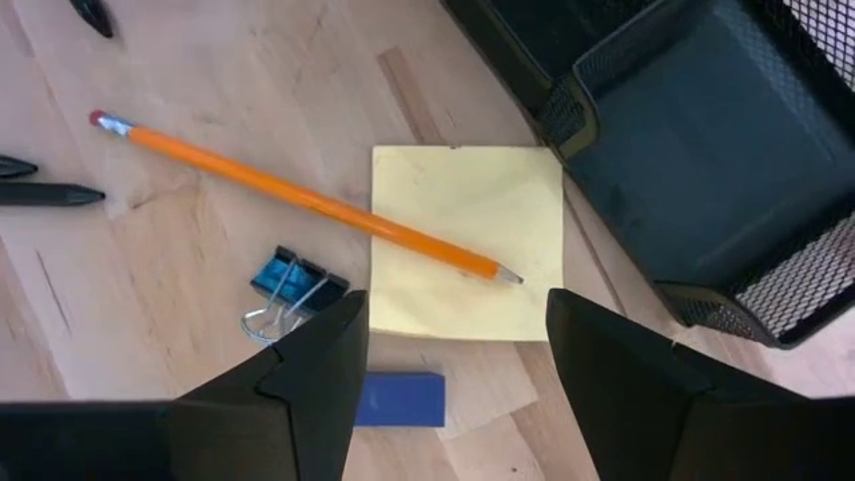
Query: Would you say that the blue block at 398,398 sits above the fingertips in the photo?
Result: No.
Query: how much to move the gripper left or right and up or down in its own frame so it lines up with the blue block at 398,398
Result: 2.1 centimetres to the left / 6.2 centimetres down.
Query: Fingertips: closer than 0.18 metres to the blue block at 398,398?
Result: Yes.
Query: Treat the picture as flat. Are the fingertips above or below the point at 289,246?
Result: Below.
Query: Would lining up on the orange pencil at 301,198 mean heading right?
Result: No.
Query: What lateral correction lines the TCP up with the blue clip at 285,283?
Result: 6.5 centimetres to the left.
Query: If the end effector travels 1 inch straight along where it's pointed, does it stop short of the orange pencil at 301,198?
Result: Yes.
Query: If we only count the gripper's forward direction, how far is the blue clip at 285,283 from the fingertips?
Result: Approximately 5.5 centimetres.
